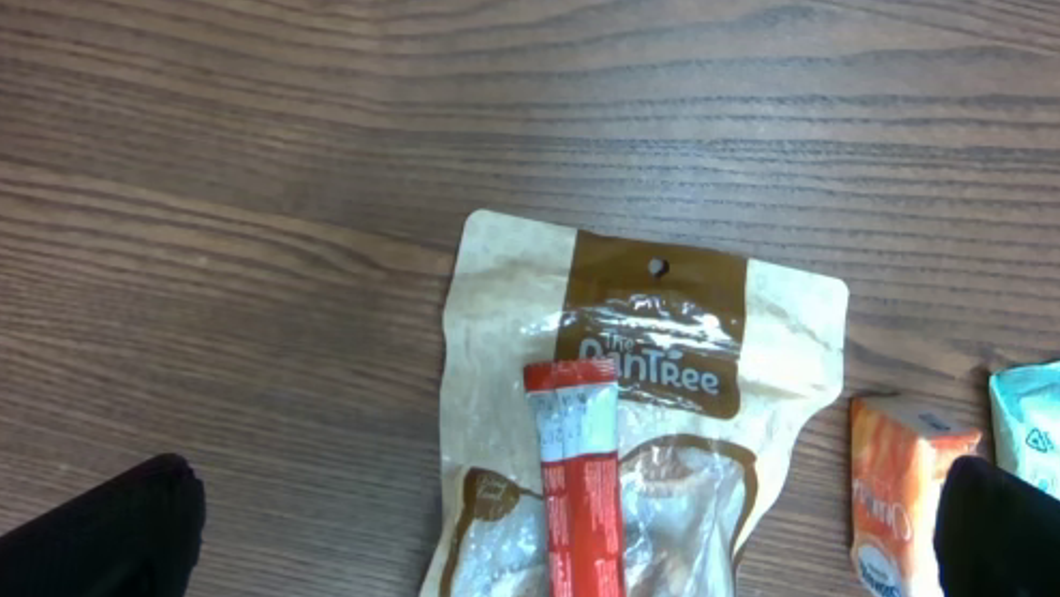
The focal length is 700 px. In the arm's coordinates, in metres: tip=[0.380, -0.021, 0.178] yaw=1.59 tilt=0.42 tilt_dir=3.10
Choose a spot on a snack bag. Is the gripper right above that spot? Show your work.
Snack bag: pixel (717, 325)
Where the gripper would land: (547, 324)
Gap right in the picture ~ 0.065 m
Gap up in the picture ~ 0.000 m
Picture right, in the arm's axes = (cos(yaw), sin(yaw)) = (cos(1.59), sin(1.59)) = (-0.019, 1.000)
Picture up, in the arm's axes = (-sin(yaw), cos(yaw)) = (-1.000, -0.019)
Move = gap right * picture right + gap up * picture up = 0.065 * (-0.019, 1.000) + 0.000 * (-1.000, -0.019) = (-0.001, 0.065) m
Target = tip + move = (0.380, -0.021) + (-0.001, 0.065) = (0.379, 0.044) m
Length of the move = sqrt((-0.001)**2 + 0.065**2) = 0.065 m
Lined up (within 0.02 m)? 0.065 >= 0.02, so no
